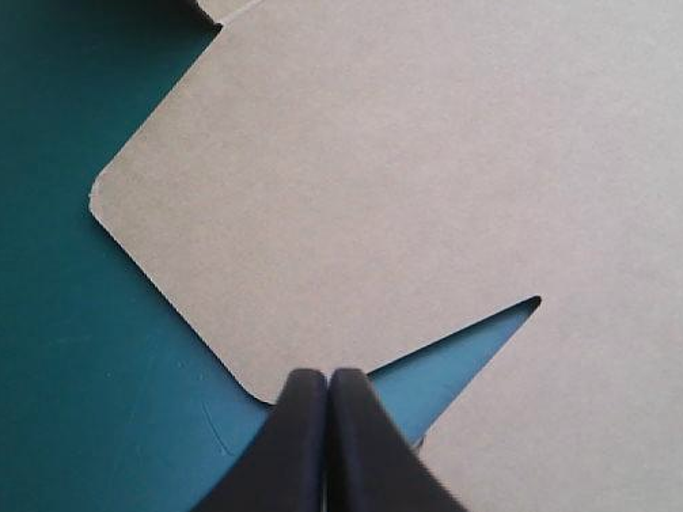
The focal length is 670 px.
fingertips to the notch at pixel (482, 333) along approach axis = 108 millimeters.
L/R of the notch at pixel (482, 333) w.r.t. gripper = Right.
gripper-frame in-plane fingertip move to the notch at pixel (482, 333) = Right 56 millimeters, then down 42 millimeters.
